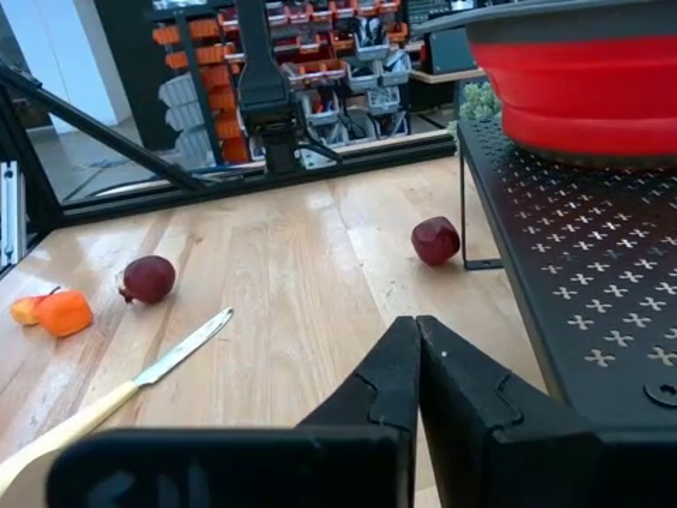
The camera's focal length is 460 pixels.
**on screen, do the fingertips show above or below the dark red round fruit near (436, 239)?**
Below.

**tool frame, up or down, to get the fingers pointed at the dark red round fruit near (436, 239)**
Down.

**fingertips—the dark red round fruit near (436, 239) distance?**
32.2 centimeters.

